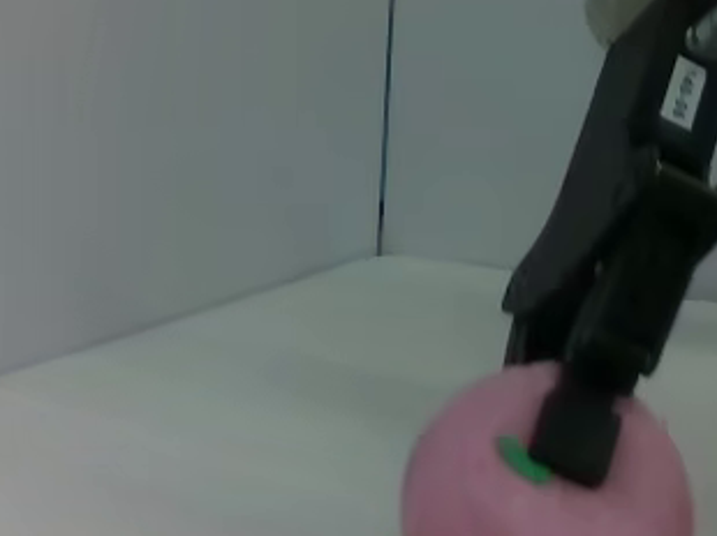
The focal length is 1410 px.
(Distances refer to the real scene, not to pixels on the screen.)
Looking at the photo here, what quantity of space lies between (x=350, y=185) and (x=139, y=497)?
41.3 centimetres

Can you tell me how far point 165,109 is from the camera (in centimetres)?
74.1

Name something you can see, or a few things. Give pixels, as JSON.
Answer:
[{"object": "peach", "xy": [549, 525]}]

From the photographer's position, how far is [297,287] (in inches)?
34.05

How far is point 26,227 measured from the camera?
26.37 inches

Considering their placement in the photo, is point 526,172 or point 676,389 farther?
point 526,172

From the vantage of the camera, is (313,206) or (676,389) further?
(313,206)

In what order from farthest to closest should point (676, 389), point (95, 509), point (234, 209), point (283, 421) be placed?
point (234, 209)
point (676, 389)
point (283, 421)
point (95, 509)

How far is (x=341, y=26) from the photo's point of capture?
871mm

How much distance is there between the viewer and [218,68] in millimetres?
774

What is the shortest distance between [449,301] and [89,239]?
23.8cm

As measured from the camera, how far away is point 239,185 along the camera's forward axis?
0.809 m

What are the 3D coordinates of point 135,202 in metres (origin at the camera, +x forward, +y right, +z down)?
(0.733, -0.116, -0.034)

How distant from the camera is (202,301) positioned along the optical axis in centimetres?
79.8

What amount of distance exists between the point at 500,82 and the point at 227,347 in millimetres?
282

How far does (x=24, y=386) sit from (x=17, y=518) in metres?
0.154

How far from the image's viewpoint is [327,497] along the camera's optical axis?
1.776 feet

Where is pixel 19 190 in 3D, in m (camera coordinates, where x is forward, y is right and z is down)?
(0.661, -0.159, -0.036)
